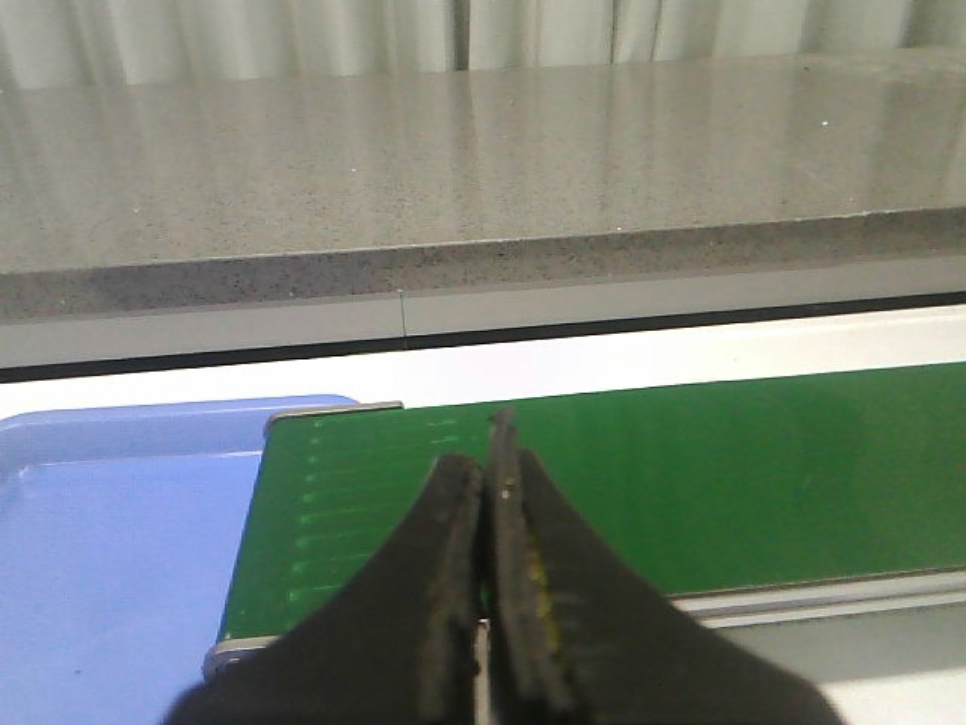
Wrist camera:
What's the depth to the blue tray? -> 447 millimeters
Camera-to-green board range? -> 374 millimeters
